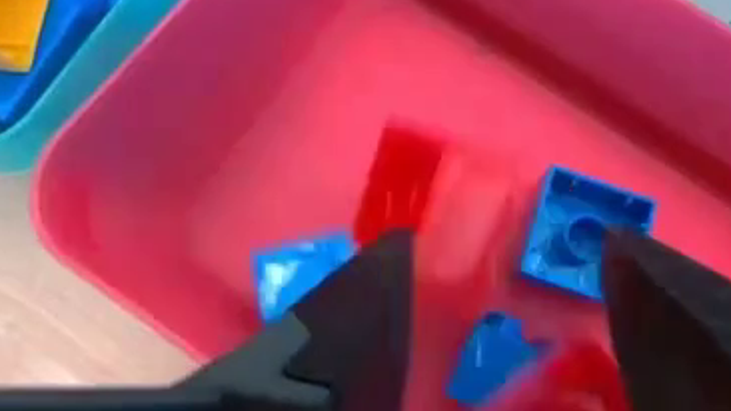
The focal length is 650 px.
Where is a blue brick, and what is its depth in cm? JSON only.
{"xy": [586, 206], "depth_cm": 18.2}
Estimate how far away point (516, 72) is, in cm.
21.0
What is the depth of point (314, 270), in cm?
16.3
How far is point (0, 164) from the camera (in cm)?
14.0
